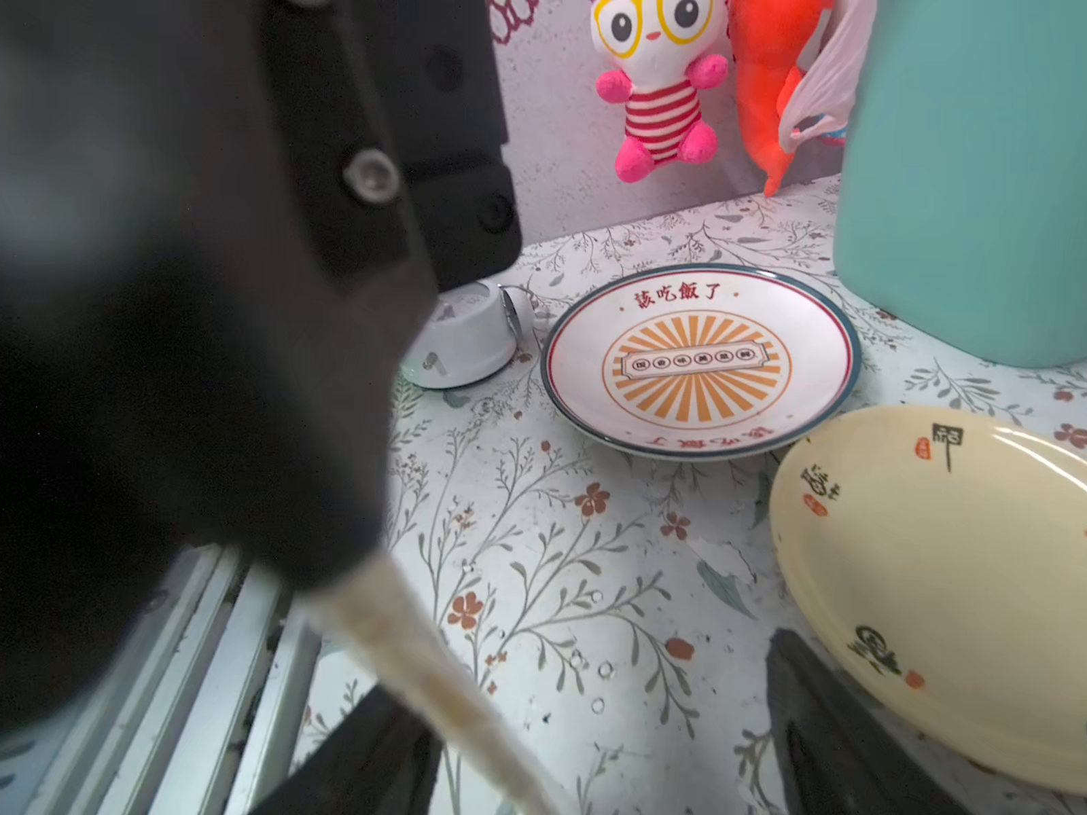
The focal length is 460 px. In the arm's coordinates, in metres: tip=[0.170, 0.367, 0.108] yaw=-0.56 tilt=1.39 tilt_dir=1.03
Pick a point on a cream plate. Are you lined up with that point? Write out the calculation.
Cream plate: at (986, 578)
Going straight down, the gripper lands at: (648, 802)
Error right in the image ≈ 0.144 m
Error up in the image ≈ 0.063 m
Image right, in the arm's axes = (cos(yaw), sin(yaw)) = (cos(-0.56), sin(-0.56)) = (0.847, -0.531)
Image up, in the arm's axes = (-sin(yaw), cos(yaw)) = (0.531, 0.847)
Move = error right · image right + error up · image up = 0.144 · (0.847, -0.531) + 0.063 · (0.531, 0.847) = (0.155, -0.023) m
Goal = tip + move = (0.170, 0.367) + (0.155, -0.023) = (0.325, 0.344) m
Length of the move = √(0.155² + (-0.023)²) = 0.157 m
Lined up (within 0.02 m)? 0.157 ≥ 0.02, so no
